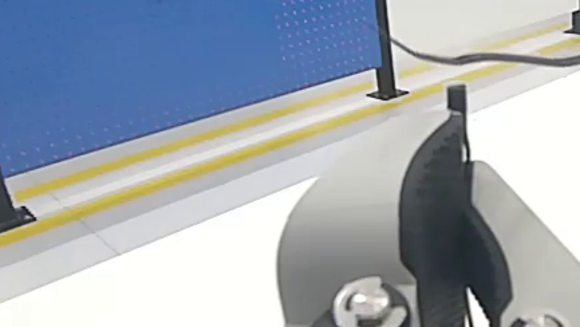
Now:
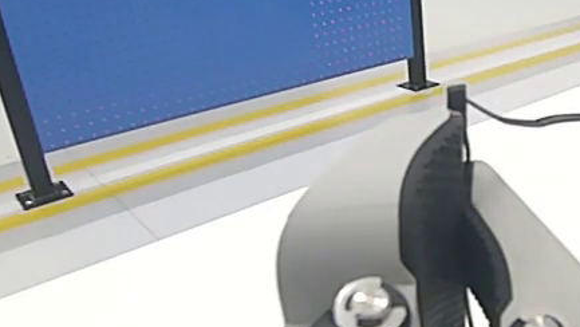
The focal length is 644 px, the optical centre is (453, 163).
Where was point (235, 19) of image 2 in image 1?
[199, 34]
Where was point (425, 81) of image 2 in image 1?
[394, 89]
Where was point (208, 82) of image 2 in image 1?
[174, 98]
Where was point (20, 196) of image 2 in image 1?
out of view
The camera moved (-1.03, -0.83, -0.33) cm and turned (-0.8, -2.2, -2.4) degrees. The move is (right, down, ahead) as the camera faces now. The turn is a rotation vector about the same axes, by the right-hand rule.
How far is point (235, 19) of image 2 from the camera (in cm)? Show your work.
Same point in image 1: (199, 34)
Lens distortion: small
Without the rotation = (199, 34) rotated by (0.8, 2.2, 2.4) degrees = (232, 17)
Shift in x = 232 − 235 = -3 px, too small to triangulate
Depth ≈ 215.1 cm
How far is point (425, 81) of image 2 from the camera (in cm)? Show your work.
Same point in image 1: (394, 89)
Lens distortion: small
Without the rotation = (394, 89) rotated by (0.8, 2.2, 2.4) degrees = (422, 78)
Shift in x = 422 − 425 = -3 px, too small to triangulate
Depth ≈ 283.3 cm
